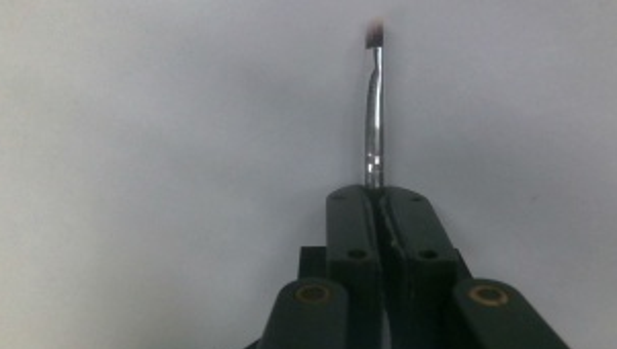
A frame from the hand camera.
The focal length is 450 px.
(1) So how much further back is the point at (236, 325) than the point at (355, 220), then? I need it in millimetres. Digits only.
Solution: 36
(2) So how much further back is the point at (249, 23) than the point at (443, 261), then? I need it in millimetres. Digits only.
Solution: 37
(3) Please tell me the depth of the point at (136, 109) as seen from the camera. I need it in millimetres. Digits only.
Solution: 107
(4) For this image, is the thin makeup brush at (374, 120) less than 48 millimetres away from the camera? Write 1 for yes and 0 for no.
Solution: 0
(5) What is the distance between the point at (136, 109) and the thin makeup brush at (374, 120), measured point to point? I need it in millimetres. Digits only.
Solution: 55
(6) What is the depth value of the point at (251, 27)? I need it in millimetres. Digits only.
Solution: 102
